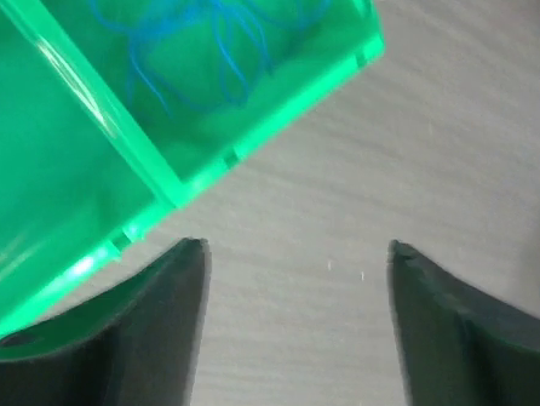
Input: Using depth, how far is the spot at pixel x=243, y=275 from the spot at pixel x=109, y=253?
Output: About 0.134 metres.
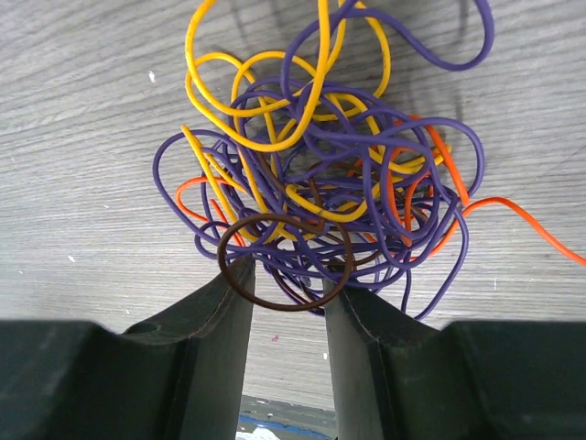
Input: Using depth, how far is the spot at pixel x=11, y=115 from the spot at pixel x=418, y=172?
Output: About 0.181 metres.
